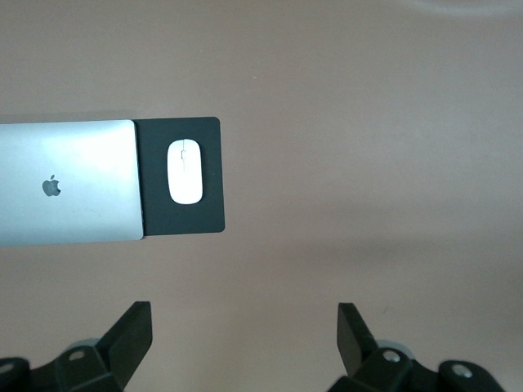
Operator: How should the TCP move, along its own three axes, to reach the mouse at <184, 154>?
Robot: left: 130 millimetres, up: 106 millimetres, forward: 398 millimetres
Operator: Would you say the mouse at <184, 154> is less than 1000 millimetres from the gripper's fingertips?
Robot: yes
